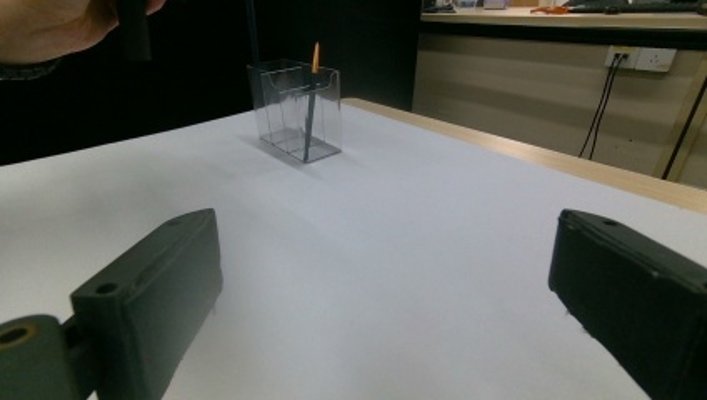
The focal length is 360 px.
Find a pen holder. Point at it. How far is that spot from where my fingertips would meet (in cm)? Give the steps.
Where the fingertips would meet: at (381, 227), depth ≈ 11.2 cm
Pen holder: at (297, 109), depth ≈ 41.2 cm
Ahead = object depth − fingertip depth = 41.2 − 11.2 = 30.0 cm
Right of the fingertips ≈ -7.1 cm
Down from the fingertips ≈ -11.3 cm
Straight-line distance = √(ahead² + right² + down²) = √(30.0² + (-7.1)² + (-11.3)²) = 32.8 cm
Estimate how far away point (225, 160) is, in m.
0.463
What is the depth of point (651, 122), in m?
1.209
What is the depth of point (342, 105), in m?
0.648
